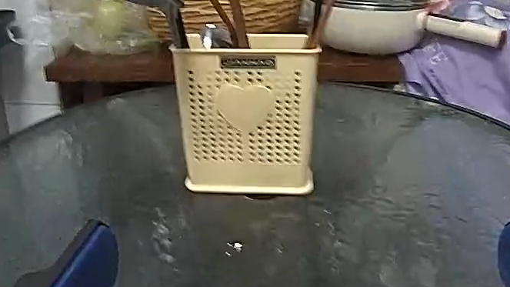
### In the picture, would the cream perforated utensil holder at <245, 103> be moved right or left to get to the pot at <377, 23>?
right

### Considering only width, is the cream perforated utensil holder at <245, 103> narrow enough to pass between fingers opened to 0.09 metres?
nope

### To reach where the pot at <377, 23> sits, must the cream perforated utensil holder at <245, 103> move closer to the camera or farther from the camera?
farther

### In the camera image, is the cream perforated utensil holder at <245, 103> up or down from the pot at <377, 23>?
down

